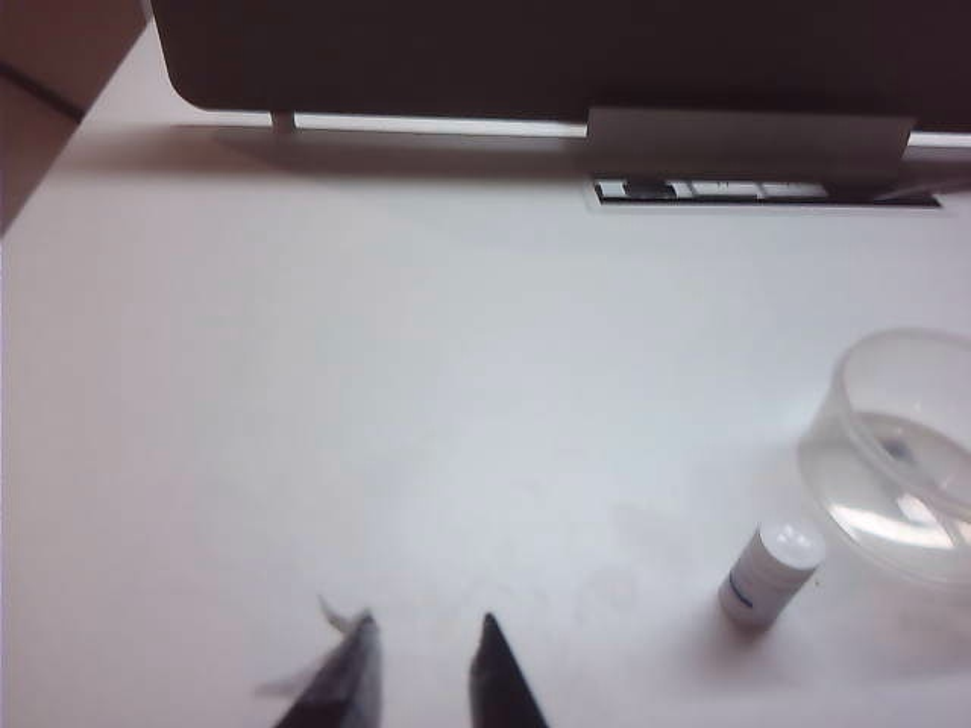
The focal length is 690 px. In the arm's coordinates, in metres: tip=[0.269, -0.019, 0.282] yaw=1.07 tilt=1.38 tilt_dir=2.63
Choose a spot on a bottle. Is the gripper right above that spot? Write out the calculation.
Bottle: pixel (773, 574)
Spot straight below the gripper: below the picture
Error right in the picture ≈ 0.159 m
Error up in the picture ≈ 0.146 m
Picture right, in the arm's axes = (cos(yaw), sin(yaw)) = (cos(1.07), sin(1.07)) = (0.480, 0.877)
Picture up, in the arm's axes = (-sin(yaw), cos(yaw)) = (-0.877, 0.480)
Move = error right · picture right + error up · picture up = 0.159 · (0.480, 0.877) + 0.146 · (-0.877, 0.480) = (-0.052, 0.210) m
Goal = tip + move = (0.269, -0.019) + (-0.052, 0.210) = (0.217, 0.191) m
Distance to move = √((-0.052)² + 0.210²) = 0.216 m
Lined up (within 0.02 m)? 0.216 ≥ 0.02, so no
